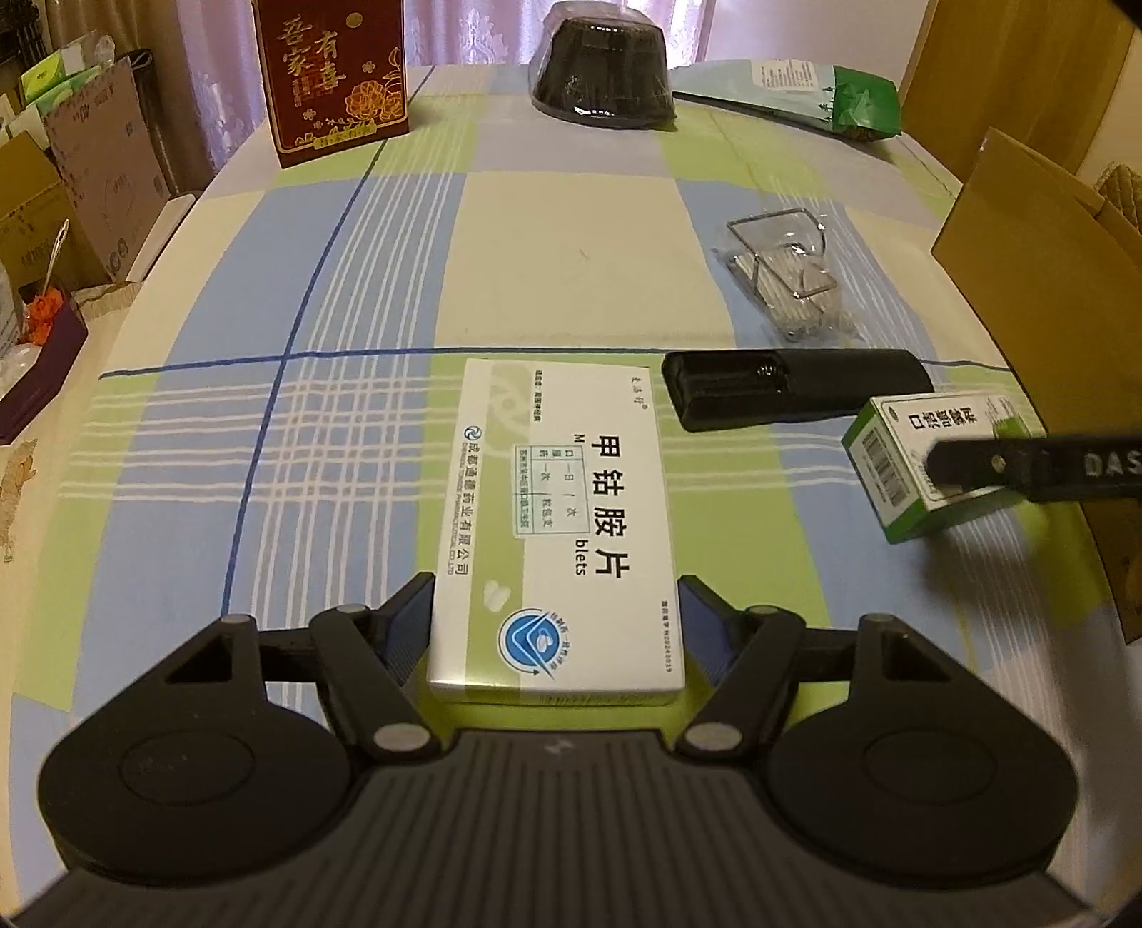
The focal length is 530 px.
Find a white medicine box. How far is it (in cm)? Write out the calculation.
Position in the image: (561, 529)
Edge pixels: (442, 528), (670, 536)
Size in pixels = √((670 − 442)² + (536 − 528)²) = 228 px
Real size ≈ 6.6 cm
Depth = focal length × real size ÷ size in pixels = 530 × 6.6 ÷ 228 = 15.3 cm
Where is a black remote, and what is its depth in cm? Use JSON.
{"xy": [796, 390], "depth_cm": 21.9}
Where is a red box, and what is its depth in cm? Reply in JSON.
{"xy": [332, 72], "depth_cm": 27.7}
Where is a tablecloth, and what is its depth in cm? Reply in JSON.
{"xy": [572, 250], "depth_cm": 27.7}
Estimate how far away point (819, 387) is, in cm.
22.1
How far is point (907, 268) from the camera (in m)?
0.31
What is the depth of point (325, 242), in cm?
27.0
